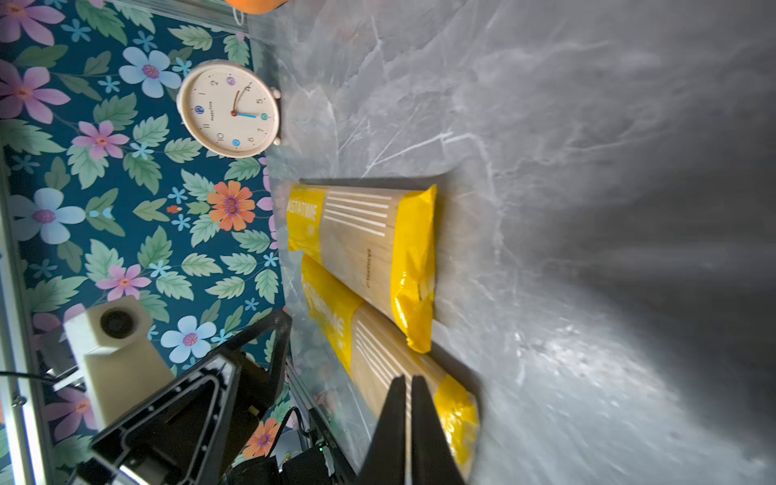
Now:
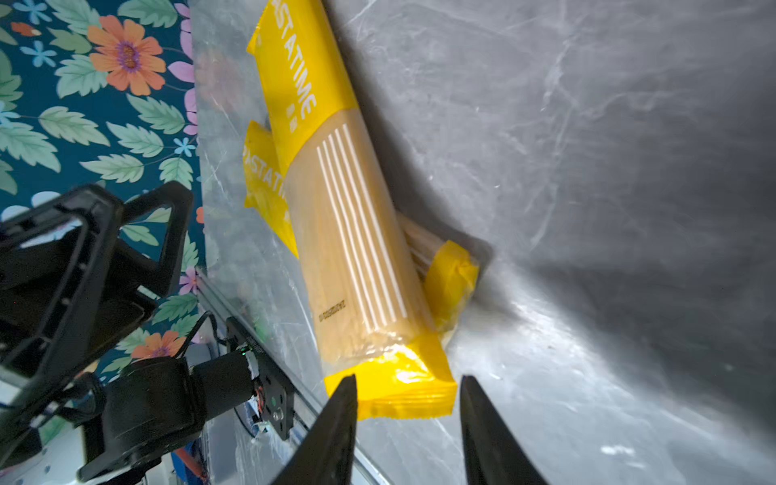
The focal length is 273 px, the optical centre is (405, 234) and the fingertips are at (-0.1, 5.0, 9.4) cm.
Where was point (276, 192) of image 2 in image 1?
[325, 314]
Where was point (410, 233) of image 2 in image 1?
[417, 367]
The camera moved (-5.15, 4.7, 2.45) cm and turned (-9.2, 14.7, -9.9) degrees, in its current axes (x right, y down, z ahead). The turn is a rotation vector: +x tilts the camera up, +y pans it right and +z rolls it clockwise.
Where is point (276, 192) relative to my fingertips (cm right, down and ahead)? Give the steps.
Same point in image 1: (325, 314)
Lens distortion: small, but non-square pixels can throw off triangulation
Estimated depth ≈ 23.5 cm
Right of the camera ≈ -11.3 cm
Down from the camera ≈ -3.3 cm
From the fingertips = (right, down, depth) − fingertips = (-11.3, -3.3, 23.5) − (-0.1, 5.0, 9.4) = (-11.2, -8.3, 14.1) cm
Between the fingers? no
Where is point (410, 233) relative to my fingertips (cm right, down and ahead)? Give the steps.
Same point in image 1: (417, 367)
Lens distortion: small
Without the rotation = (417, 367) rotated by (9.2, -14.7, 9.9) degrees = (329, 314)
Disparity in x = 329 − 410 = -81 px
Pixels from centre = 329 − 405 = -76 px
Depth = (focal length × move right − pixels from centre × move ahead) ÷ disparity = (273 × (-5.15) − (-76) × 2.45) ÷ (-81) = (-1405.95 − (-186.2)) ÷ (-81) = -1219.75 ÷ (-81) = 15.1 cm
Right of the camera = (x − centre x) × depth ÷ focal length = (410 − 405) × 15.1 ÷ 273 = 0.3 cm
Down from the camera = (y − centre y) × depth ÷ focal length = (233 − 234) × 15.1 ÷ 273 = -0.1 cm
From the fingertips = (right, down, depth) − fingertips = (0.3, -0.1, 15.1) − (-0.1, 5.0, 9.4) = (0.4, -5.1, 5.7) cm
Between the fingers? no
